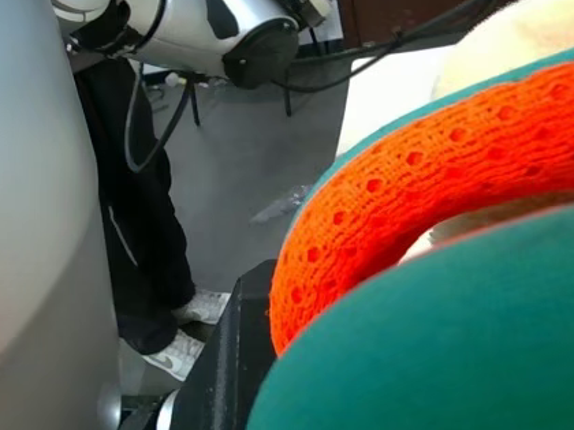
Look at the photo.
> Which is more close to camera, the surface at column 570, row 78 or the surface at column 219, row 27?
The surface at column 570, row 78
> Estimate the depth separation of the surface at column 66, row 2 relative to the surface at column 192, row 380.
23.2cm
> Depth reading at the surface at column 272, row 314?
6.6cm
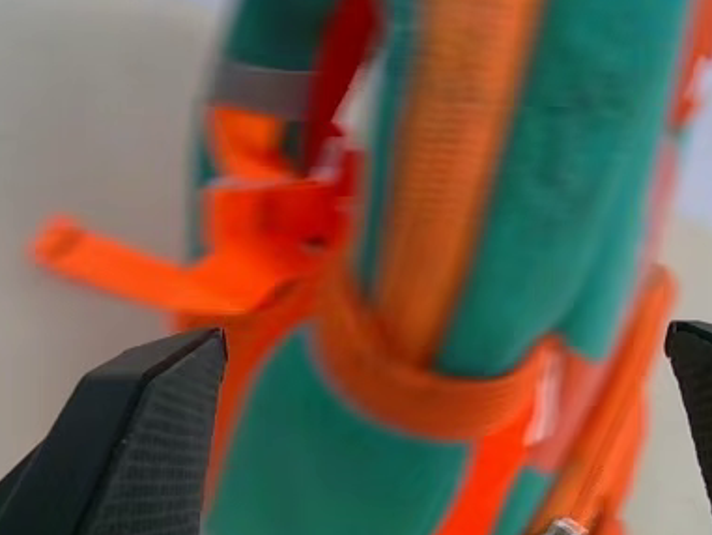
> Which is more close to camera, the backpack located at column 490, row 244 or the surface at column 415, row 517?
The backpack located at column 490, row 244
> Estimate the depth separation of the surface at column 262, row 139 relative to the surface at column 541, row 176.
12.4cm
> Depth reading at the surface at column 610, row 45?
9.4cm
